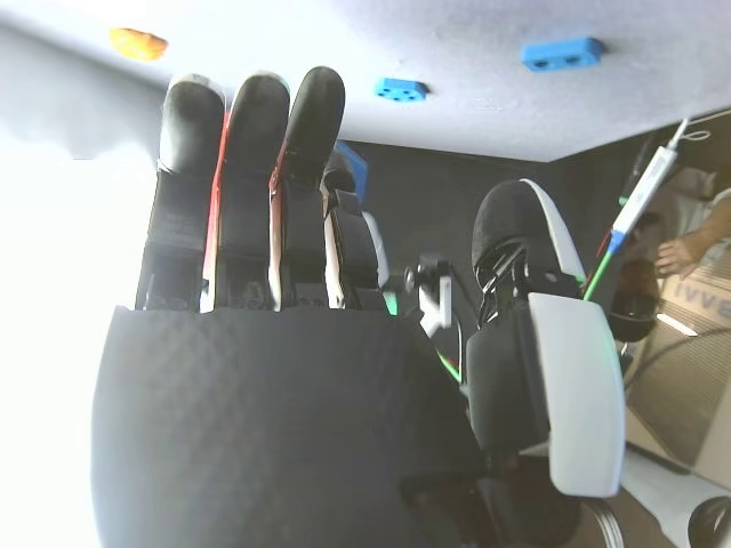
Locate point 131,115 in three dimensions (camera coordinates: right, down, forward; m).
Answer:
(-0.289, -0.219, 0.439)

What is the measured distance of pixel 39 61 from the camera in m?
0.341

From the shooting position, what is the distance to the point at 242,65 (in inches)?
14.07

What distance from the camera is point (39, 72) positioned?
0.342 m

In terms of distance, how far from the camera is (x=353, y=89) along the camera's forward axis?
1.295 feet

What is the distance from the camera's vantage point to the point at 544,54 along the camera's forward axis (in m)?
0.241

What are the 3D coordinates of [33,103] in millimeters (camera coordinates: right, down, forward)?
(-319, -184, 339)

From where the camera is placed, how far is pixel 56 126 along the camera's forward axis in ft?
1.181

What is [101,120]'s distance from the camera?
404 mm

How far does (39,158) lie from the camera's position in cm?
34.9

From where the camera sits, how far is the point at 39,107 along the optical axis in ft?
1.129
